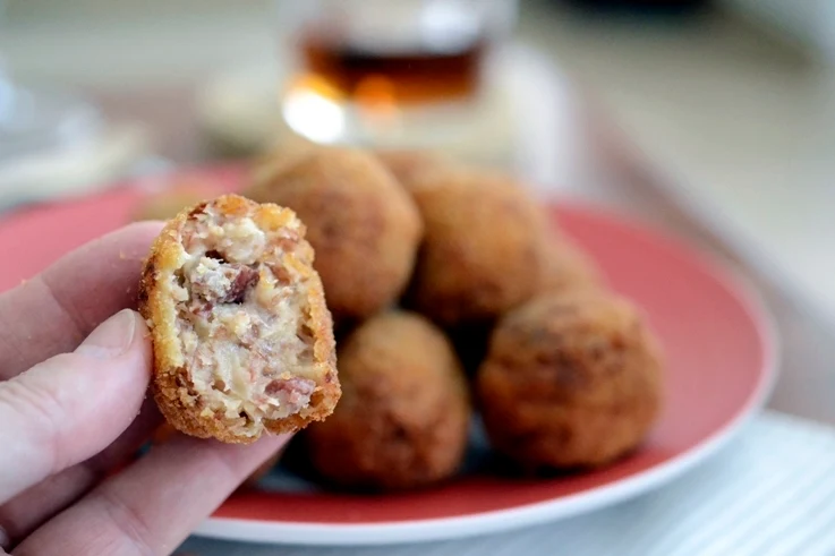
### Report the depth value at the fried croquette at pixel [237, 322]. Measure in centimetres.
25.8

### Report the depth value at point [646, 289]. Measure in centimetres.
37.9

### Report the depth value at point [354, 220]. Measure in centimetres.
31.0

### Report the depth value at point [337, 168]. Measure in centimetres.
31.5

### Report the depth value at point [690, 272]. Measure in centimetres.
37.8

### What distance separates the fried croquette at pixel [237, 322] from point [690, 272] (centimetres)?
15.7

